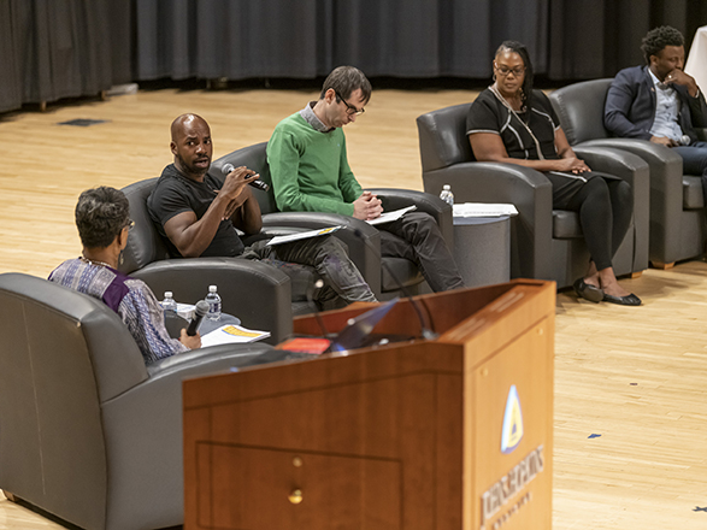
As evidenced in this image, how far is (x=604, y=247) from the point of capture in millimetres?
8233

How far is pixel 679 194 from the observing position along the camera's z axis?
29.5 feet

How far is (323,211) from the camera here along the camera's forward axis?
719 cm

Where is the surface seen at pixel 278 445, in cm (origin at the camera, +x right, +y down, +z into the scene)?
(-11, 26, 269)

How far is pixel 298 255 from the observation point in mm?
6570

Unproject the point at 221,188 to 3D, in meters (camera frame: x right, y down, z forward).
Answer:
(-0.45, -0.26, 6.32)

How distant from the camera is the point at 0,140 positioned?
47.3ft

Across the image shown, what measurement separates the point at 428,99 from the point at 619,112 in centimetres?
871

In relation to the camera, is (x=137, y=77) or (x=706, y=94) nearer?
(x=706, y=94)

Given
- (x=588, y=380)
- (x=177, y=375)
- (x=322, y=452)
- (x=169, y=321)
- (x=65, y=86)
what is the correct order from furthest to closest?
(x=65, y=86) → (x=588, y=380) → (x=169, y=321) → (x=177, y=375) → (x=322, y=452)

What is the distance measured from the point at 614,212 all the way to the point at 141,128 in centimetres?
753

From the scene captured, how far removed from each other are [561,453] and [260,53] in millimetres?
13056

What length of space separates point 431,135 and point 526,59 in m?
0.55

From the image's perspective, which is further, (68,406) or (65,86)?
(65,86)

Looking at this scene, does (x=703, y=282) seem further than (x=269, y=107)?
No

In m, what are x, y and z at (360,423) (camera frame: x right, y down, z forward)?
(0.01, 0.22, 2.59)

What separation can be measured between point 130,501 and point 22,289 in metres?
0.58

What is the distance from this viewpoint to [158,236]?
612 cm

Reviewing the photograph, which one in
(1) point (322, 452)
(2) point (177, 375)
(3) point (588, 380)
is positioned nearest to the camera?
(1) point (322, 452)

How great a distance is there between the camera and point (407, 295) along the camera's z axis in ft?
9.12

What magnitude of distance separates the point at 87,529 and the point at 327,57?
14.0 meters

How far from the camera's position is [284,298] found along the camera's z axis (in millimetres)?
5857

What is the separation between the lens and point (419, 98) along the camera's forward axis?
59.0 ft
